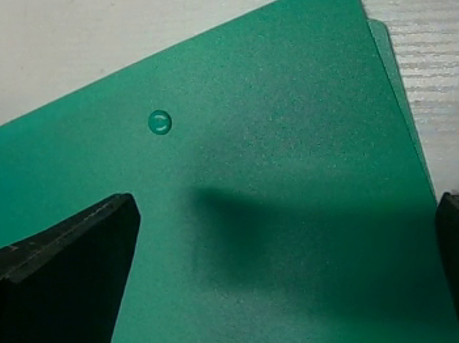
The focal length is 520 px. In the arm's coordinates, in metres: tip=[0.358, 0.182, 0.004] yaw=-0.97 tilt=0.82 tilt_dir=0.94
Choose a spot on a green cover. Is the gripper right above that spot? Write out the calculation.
Green cover: at (276, 254)
Spot straight below the gripper: (289, 202)
Error right in the picture ≈ -0.005 m
Error up in the picture ≈ -0.016 m
Picture right, in the arm's axes = (cos(yaw), sin(yaw)) = (cos(-0.97), sin(-0.97)) = (0.565, -0.825)
Picture up, in the arm's axes = (-sin(yaw), cos(yaw)) = (0.825, 0.565)
Move = error right × picture right + error up × picture up = -0.005 × (0.565, -0.825) + (-0.016) × (0.825, 0.565) = (-0.016, -0.005) m
New position = tip + move = (0.358, 0.182) + (-0.016, -0.005) = (0.342, 0.177) m
Length of the move = √((-0.016)² + (-0.005)²) = 0.017 m
Lined up (within 0.02 m)? 0.017 < 0.02, so yes
